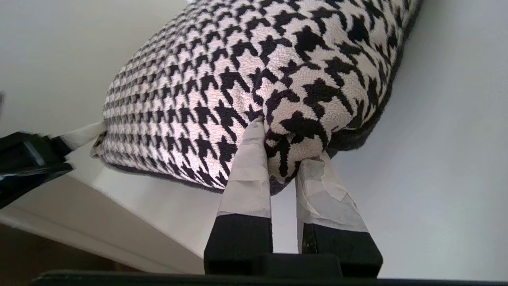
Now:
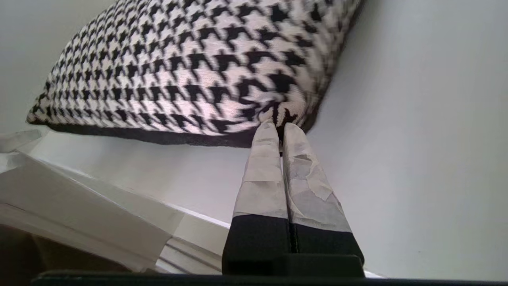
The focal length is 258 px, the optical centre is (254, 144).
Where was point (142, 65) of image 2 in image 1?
[165, 113]
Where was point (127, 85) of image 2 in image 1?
[154, 134]
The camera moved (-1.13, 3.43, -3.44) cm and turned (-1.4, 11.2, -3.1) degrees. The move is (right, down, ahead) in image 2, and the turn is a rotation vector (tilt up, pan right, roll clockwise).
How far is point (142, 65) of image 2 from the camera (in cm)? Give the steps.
In image 1: (165, 113)
Lens distortion: small
Without the rotation = (165, 113) rotated by (1.4, -11.2, 3.1) degrees = (105, 97)
Parallax in x = 105 − 142 = -37 px
Pixels from centre = 105 − 254 = -149 px
Depth = (focal length × move right − pixels from centre × move ahead) / parallax = (258 × (-1.13) − (-149) × (-3.44)) / (-37) = (-291.54 − 512.56) / (-37) = -804.1 / (-37) = 21.7 cm
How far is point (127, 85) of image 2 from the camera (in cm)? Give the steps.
In image 1: (154, 134)
Lens distortion: small
Without the rotation = (154, 134) rotated by (1.4, -11.2, 3.1) degrees = (91, 119)
Parallax in x = 91 − 127 = -36 px
Pixels from centre = 91 − 254 = -163 px
Depth = (focal length × move right − pixels from centre × move ahead) / parallax = (258 × (-1.13) − (-163) × (-3.44)) / (-36) = (-291.54 − 560.72) / (-36) = -852.26 / (-36) = 23.7 cm
